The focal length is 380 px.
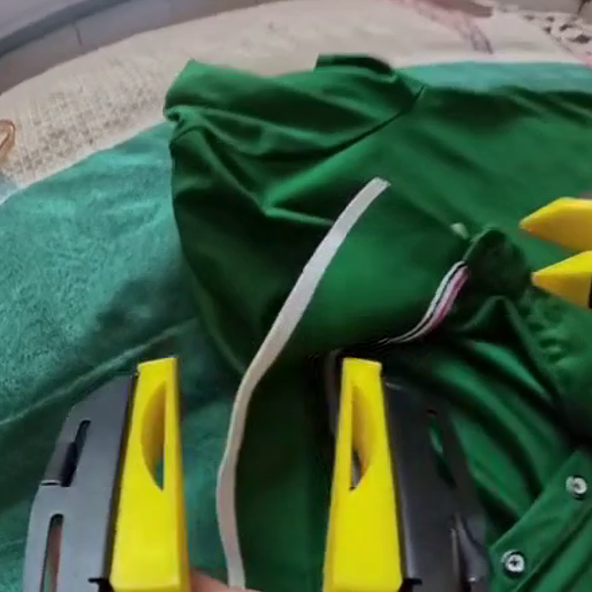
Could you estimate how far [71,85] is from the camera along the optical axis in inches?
12.80

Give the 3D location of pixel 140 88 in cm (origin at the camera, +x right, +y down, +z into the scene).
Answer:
(-14.0, -20.3, 31.9)

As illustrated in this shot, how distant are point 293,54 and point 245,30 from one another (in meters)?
0.082

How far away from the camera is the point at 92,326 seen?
0.623ft

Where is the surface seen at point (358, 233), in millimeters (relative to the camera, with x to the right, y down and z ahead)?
(34, -34, 204)

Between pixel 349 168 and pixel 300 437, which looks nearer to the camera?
pixel 300 437

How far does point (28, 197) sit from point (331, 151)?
219 millimetres

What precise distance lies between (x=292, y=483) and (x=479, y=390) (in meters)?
0.116

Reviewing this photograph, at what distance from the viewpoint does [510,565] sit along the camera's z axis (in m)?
0.143

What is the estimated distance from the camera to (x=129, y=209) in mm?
229

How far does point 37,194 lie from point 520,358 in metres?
0.343

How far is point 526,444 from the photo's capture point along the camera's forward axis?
179 millimetres

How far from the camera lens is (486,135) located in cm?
29.7

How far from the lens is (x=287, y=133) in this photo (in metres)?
0.249

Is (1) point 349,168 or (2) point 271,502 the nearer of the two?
(2) point 271,502

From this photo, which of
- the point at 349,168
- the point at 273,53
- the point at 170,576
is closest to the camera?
the point at 170,576

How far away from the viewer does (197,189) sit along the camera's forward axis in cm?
20.2

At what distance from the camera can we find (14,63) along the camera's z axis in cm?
61.2

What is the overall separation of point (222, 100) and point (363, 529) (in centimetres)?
26.9

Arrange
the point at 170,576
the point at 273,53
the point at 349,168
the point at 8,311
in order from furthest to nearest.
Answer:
the point at 273,53, the point at 349,168, the point at 8,311, the point at 170,576

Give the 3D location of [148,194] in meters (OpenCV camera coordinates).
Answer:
(-0.095, -0.069, 0.236)

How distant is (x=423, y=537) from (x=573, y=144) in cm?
43.6

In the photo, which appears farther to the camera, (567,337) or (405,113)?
(405,113)
